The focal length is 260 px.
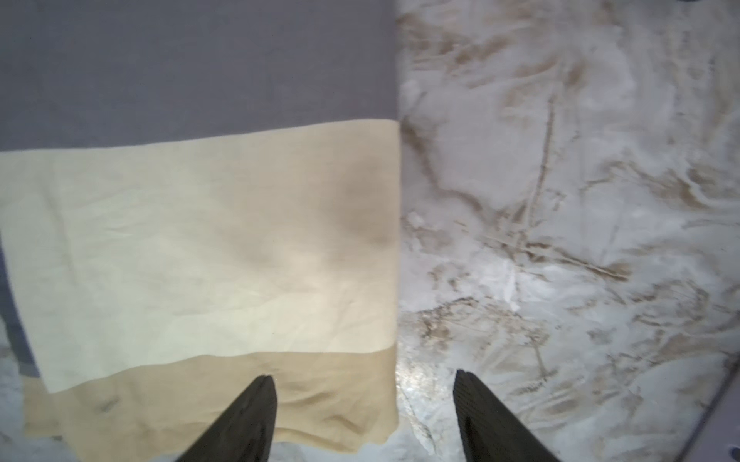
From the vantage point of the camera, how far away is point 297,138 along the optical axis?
0.141 m

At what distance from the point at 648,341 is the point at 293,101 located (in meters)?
0.279

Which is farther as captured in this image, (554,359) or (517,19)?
(554,359)

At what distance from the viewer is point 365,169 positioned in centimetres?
15.1

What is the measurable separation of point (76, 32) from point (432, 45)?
0.584ft

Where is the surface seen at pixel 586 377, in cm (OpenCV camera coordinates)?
(15.7, 9.5, 18.5)

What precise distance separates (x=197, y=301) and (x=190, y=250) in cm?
2.9

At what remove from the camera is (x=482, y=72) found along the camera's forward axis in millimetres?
147

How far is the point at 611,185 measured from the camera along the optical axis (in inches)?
6.41

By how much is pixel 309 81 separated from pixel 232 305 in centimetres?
12.7

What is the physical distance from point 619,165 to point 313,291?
8.04 inches

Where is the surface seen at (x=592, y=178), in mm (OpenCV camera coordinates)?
(141, -33, 161)

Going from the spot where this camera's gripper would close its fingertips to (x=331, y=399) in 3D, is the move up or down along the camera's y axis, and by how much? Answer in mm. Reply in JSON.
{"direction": "down", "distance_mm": 45}

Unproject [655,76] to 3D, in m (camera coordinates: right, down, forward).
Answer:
(0.171, -0.088, 0.153)

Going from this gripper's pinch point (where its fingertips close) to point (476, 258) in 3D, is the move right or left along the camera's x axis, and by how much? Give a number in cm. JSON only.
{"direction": "right", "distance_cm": 7.0}

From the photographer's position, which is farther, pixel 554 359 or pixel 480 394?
pixel 554 359

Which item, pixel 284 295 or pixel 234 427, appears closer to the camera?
pixel 234 427

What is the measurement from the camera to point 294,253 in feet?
0.503

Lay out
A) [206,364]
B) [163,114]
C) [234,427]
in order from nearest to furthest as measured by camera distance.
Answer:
1. [234,427]
2. [163,114]
3. [206,364]

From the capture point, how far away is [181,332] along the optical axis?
0.508 feet

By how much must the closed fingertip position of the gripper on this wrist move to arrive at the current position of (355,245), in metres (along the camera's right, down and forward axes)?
(-0.007, -0.044, 0.063)

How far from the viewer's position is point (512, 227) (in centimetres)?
16.3

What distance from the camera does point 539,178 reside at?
159 millimetres

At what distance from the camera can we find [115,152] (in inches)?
5.33

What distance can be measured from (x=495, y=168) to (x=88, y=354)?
0.871 ft

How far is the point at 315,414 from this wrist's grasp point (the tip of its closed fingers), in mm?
88

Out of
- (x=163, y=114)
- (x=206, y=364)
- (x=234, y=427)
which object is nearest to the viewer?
(x=234, y=427)
